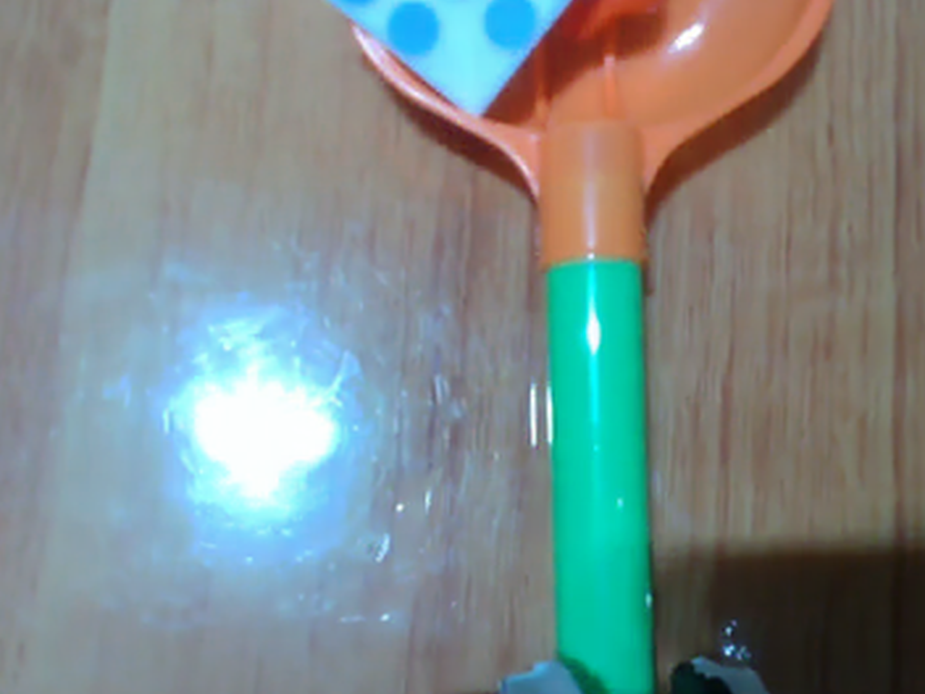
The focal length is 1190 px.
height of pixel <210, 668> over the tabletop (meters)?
Its height is 0.000 m.
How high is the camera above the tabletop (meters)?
The camera is at 0.262 m.
